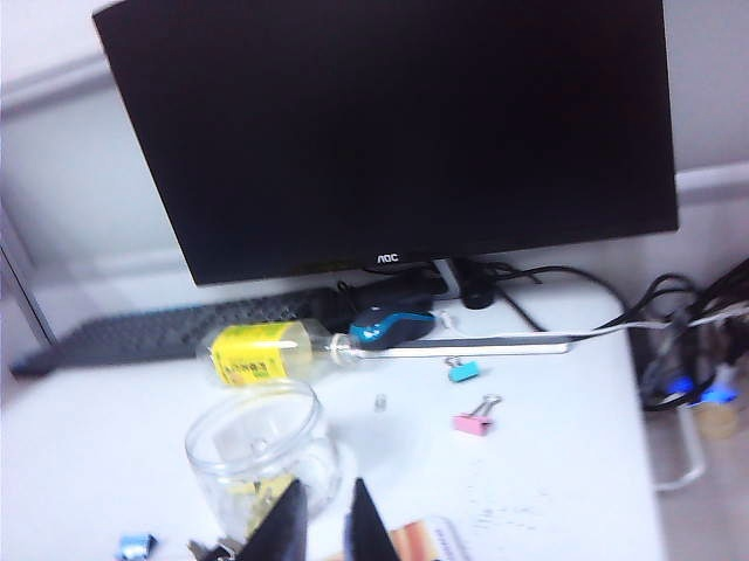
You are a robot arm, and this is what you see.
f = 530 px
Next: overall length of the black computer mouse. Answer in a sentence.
The estimate for the length of the black computer mouse is 8.7cm.
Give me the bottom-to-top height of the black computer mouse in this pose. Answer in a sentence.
The black computer mouse rises 4.2cm from the table.
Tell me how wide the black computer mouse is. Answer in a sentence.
The real width of the black computer mouse is roughly 4.3cm.
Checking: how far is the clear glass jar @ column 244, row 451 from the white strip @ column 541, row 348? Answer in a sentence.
The direct distance between the clear glass jar @ column 244, row 451 and the white strip @ column 541, row 348 works out to 27.5cm.
